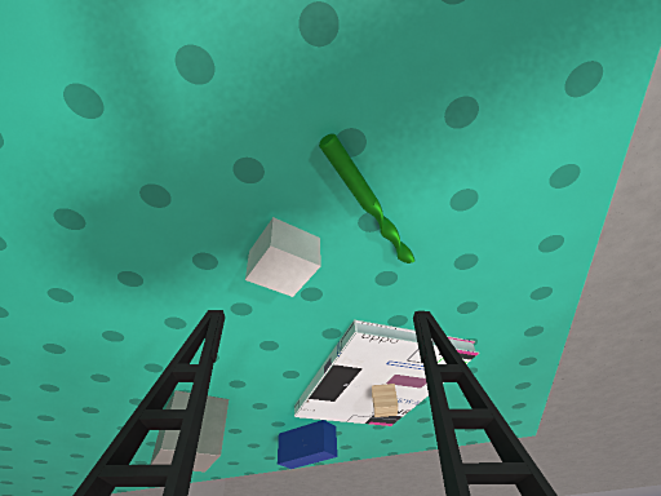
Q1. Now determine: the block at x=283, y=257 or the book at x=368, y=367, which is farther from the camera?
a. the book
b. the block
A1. a

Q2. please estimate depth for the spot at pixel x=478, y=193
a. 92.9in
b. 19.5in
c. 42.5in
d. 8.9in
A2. d

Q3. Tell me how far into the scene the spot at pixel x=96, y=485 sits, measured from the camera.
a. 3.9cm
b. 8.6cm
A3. b

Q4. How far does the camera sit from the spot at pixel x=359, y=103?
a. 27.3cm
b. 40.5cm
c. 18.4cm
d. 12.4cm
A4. c

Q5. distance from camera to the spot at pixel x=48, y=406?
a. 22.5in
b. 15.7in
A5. b

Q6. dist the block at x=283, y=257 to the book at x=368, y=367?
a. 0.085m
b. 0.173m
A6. b

